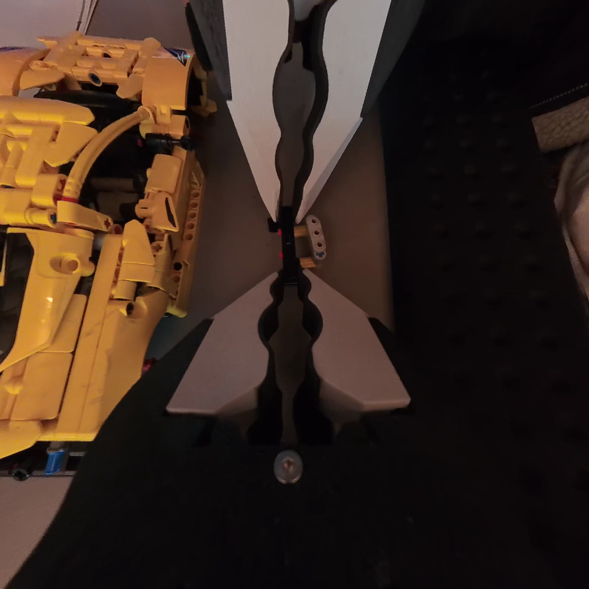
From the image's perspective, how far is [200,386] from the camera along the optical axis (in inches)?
2.74

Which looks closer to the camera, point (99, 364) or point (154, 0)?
point (99, 364)

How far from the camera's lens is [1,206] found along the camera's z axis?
95mm

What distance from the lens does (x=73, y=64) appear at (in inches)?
5.84

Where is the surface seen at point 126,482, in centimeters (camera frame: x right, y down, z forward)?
(-3.4, 3.8, 5.0)

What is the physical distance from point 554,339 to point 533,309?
0.02m

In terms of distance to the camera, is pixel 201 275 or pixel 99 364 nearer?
pixel 99 364

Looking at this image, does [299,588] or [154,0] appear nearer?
[299,588]

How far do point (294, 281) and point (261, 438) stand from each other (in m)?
0.09

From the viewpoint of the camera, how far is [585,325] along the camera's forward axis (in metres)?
0.13

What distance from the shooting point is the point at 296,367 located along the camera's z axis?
0.15 m

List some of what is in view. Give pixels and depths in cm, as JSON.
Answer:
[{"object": "big yellow Technic car model", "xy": [95, 238], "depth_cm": 11.5}, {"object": "pale tabletop", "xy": [219, 179], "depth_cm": 18.2}, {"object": "thin black pin-holed beam", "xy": [288, 242], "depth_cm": 15.1}]

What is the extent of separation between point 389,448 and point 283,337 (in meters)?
0.10

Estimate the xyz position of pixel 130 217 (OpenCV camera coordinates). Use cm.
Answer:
(-8.5, -4.0, 12.8)

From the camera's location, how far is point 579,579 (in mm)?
105

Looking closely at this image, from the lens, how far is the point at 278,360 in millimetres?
149

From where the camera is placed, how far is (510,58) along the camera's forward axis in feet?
0.62

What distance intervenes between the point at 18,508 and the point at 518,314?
280 millimetres
